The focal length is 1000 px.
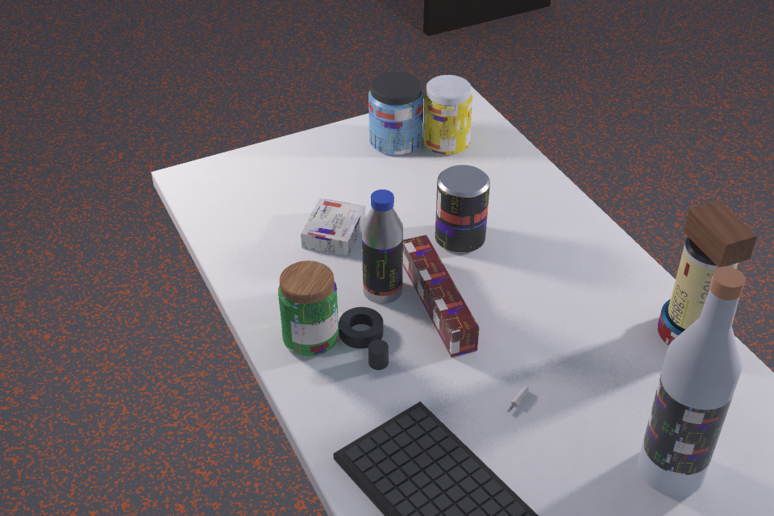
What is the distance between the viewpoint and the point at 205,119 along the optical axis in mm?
2913

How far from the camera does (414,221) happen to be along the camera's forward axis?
4.927 ft

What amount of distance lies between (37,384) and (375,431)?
1211 mm

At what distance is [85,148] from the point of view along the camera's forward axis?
2803 millimetres

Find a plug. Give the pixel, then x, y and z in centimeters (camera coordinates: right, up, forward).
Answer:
[518, 398], at (16.2, -17.3, 122.8)

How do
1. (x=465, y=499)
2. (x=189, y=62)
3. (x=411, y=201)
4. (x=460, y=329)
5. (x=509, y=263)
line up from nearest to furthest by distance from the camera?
(x=465, y=499) < (x=460, y=329) < (x=509, y=263) < (x=411, y=201) < (x=189, y=62)

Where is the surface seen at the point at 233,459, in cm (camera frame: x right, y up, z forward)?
(-30.6, -40.1, 199.3)

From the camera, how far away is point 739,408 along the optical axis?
4.026ft

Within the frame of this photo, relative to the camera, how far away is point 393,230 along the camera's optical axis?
1293mm

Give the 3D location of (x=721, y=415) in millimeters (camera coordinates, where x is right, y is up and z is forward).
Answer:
(351, -165, 1048)

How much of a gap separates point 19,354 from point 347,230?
1.11 meters

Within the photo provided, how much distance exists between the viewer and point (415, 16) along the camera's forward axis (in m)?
3.39

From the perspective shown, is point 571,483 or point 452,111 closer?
point 571,483

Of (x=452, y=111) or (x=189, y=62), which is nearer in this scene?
(x=452, y=111)

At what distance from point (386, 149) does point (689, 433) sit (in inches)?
29.14

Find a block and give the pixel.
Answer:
(719, 234)

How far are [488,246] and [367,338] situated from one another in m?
0.27

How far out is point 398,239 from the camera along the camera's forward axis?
1305 millimetres

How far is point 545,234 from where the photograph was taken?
147.9cm
